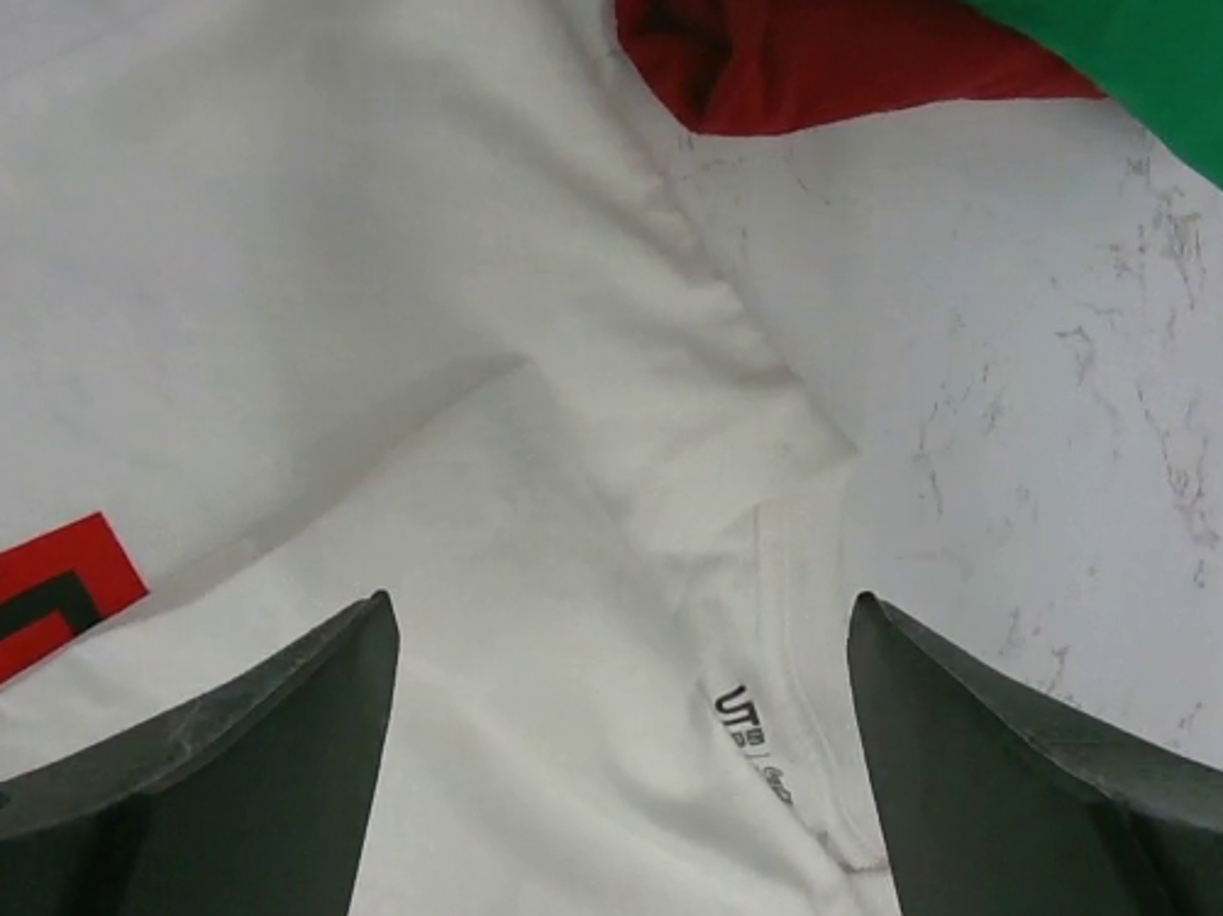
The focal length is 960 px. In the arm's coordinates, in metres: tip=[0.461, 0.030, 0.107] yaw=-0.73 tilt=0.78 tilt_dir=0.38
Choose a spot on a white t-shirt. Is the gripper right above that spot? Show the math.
White t-shirt: pixel (284, 262)
Going straight down, the gripper lands at: (468, 513)
Gap right in the picture ≈ -0.038 m
Gap up in the picture ≈ 0.059 m
Picture right, in the arm's axes = (cos(yaw), sin(yaw)) = (cos(-0.73), sin(-0.73)) = (0.745, -0.667)
Picture up, in the arm's axes = (-sin(yaw), cos(yaw)) = (0.667, 0.745)
Move = gap right · picture right + gap up · picture up = -0.038 · (0.745, -0.667) + 0.059 · (0.667, 0.745) = (0.011, 0.069) m
New position = tip + move = (0.461, 0.030) + (0.011, 0.069) = (0.472, 0.099) m
Length of the move = √(0.011² + 0.069²) = 0.070 m
Lined up (within 0.02 m)? 0.070 ≥ 0.02, so no
